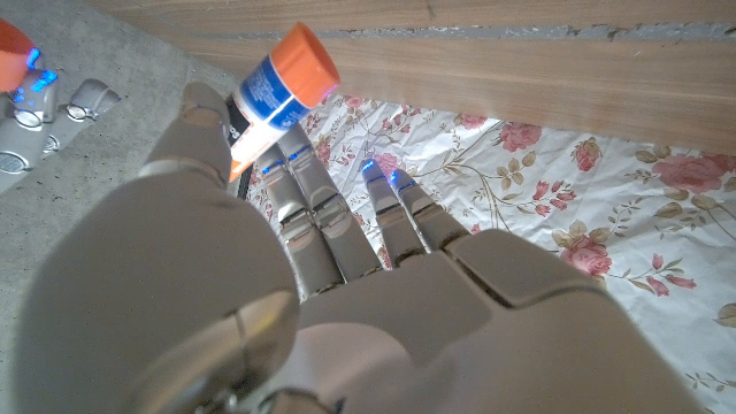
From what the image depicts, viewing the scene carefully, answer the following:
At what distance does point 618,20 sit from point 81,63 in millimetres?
899

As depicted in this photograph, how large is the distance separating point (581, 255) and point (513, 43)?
309 mm

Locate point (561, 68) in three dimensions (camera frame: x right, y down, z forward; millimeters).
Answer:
(197, -131, 254)

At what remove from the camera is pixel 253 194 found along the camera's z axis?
34.50 inches

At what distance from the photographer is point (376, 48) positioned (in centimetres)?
33.8

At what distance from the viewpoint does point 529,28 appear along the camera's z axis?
0.704 ft

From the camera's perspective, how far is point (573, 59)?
0.236 metres

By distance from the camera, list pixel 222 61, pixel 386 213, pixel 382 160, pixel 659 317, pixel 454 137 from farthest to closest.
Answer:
1. pixel 222 61
2. pixel 382 160
3. pixel 454 137
4. pixel 659 317
5. pixel 386 213

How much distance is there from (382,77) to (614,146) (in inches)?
14.32

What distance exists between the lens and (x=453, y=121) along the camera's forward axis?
504 mm

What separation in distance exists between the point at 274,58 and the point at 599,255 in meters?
0.476

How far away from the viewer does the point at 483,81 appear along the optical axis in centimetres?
33.5

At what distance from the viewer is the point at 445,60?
309mm

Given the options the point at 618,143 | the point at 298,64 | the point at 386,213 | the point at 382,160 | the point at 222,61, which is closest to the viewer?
the point at 298,64

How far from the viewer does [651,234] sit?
1.131 ft

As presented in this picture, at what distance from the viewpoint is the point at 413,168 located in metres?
0.555

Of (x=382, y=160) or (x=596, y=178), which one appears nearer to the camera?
(x=596, y=178)

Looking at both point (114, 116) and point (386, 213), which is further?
point (114, 116)

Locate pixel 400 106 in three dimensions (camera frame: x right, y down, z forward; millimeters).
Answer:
(85, -216, 567)

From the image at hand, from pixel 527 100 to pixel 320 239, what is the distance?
369mm

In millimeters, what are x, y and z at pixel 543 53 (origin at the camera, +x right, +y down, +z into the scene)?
(170, -137, 241)

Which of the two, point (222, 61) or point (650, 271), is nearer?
point (650, 271)

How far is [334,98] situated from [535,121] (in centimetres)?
45.3
